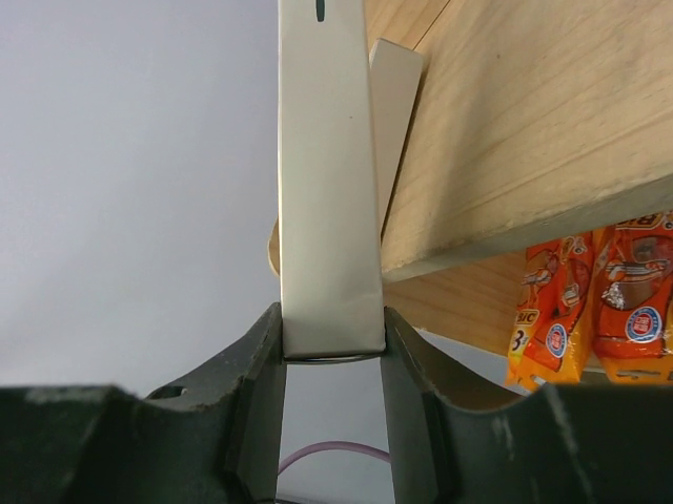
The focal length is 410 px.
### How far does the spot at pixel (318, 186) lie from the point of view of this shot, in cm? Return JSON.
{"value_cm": 13.4}

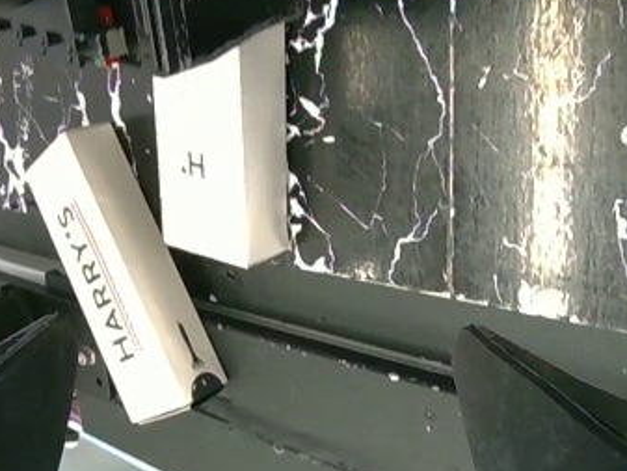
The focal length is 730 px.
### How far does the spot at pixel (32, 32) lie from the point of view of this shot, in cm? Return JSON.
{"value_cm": 25.5}

